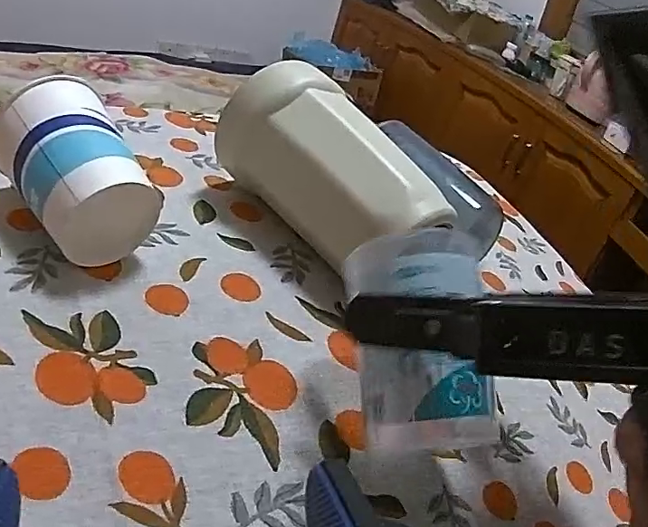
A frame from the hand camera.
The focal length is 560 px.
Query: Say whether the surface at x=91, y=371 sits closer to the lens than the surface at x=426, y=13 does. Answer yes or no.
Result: Yes.
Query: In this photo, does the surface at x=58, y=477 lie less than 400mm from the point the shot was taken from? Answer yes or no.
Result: Yes.
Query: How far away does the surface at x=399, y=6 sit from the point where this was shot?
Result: Around 2055mm.
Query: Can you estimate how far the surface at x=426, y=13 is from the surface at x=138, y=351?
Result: Around 2022mm.
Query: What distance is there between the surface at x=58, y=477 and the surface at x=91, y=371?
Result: Around 50mm.
